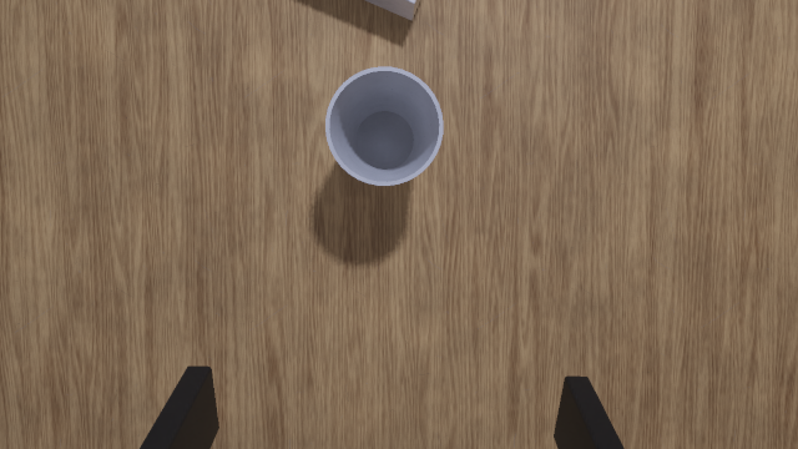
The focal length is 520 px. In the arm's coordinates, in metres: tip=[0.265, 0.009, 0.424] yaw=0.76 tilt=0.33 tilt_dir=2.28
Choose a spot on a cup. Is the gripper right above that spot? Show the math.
Cup: pixel (384, 126)
Going straight down, the gripper lands at: (386, 250)
Offset right in the picture ≈ -0.004 m
Offset up in the picture ≈ 0.116 m
Picture right, in the arm's axes = (cos(yaw), sin(yaw)) = (cos(0.76), sin(0.76)) = (0.725, 0.689)
Picture up, in the arm's axes = (-sin(yaw), cos(yaw)) = (-0.689, 0.725)
Move = offset right × picture right + offset up × picture up = -0.004 × (0.725, 0.689) + 0.116 × (-0.689, 0.725) = (-0.083, 0.081) m
Goal = tip + move = (0.265, 0.009) + (-0.083, 0.081) = (0.182, 0.090) m
Length of the move = √((-0.083)² + 0.081²) = 0.116 m
Lined up (within 0.02 m)? 0.116 ≥ 0.02, so no
